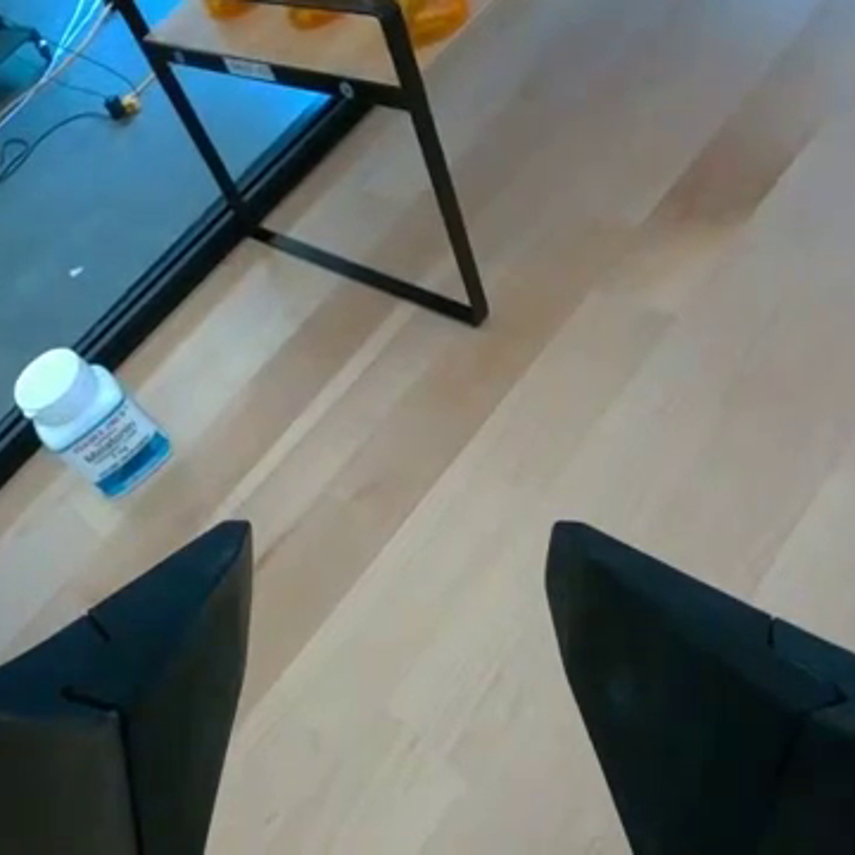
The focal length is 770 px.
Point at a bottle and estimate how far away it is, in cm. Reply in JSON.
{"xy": [96, 428], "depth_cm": 40.7}
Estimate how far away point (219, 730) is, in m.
0.090
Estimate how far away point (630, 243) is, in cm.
41.7
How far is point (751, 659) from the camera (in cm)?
6.5
